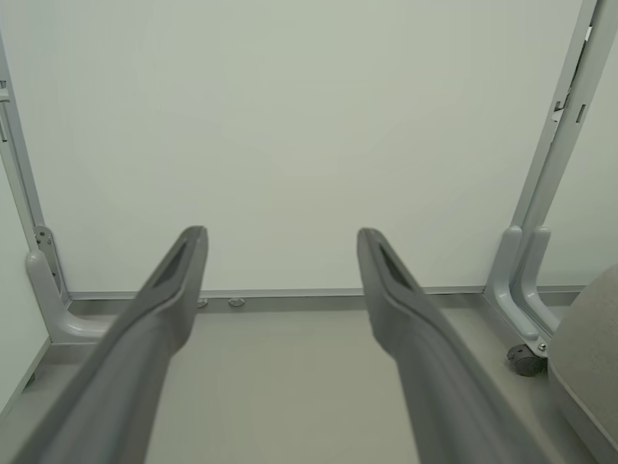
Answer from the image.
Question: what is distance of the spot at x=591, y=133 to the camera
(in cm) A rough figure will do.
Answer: 74 cm

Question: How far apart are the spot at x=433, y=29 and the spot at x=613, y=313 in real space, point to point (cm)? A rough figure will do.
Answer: 49 cm

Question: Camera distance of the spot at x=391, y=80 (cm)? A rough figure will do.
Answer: 63 cm

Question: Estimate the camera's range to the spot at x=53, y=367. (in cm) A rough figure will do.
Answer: 65 cm

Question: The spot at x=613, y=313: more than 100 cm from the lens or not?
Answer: No

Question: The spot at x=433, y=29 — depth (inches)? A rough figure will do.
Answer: 24 in

